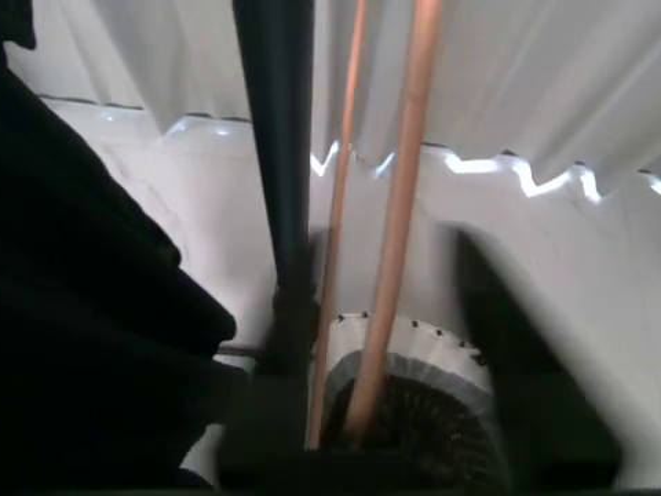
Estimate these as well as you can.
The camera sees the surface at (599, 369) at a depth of 41.6 inches.
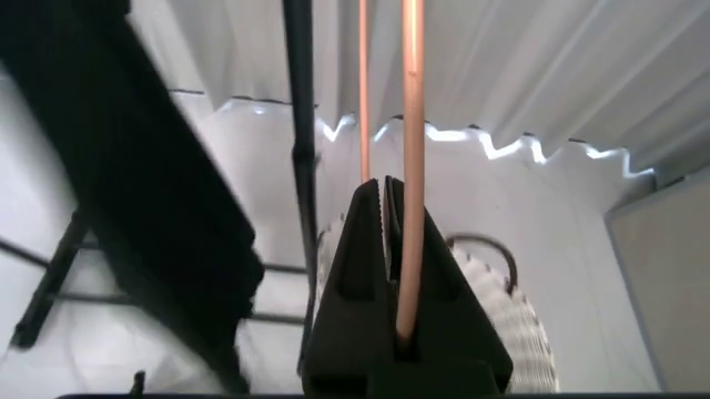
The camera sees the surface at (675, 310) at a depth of 39.4 inches.
